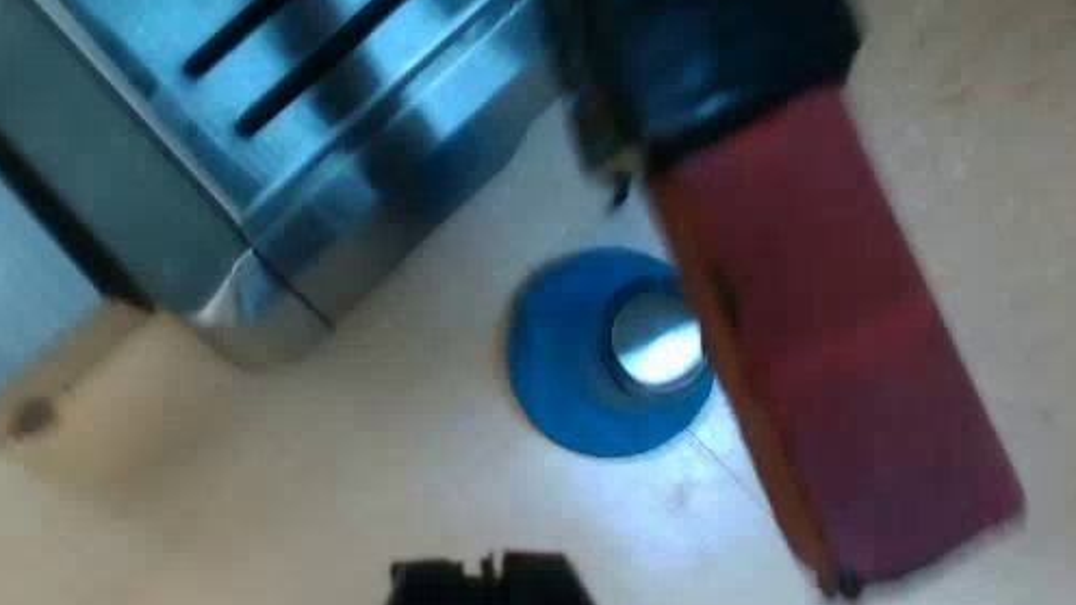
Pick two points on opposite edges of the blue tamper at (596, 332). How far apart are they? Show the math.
Physical span: about 5.0 cm
Opposite edges: (573, 254), (634, 455)
Span in the image = sqrt((634 - 573)^2 + (455 - 254)^2) = 210 px
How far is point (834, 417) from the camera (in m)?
0.13
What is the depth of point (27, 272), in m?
0.27
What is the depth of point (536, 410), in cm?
31.2
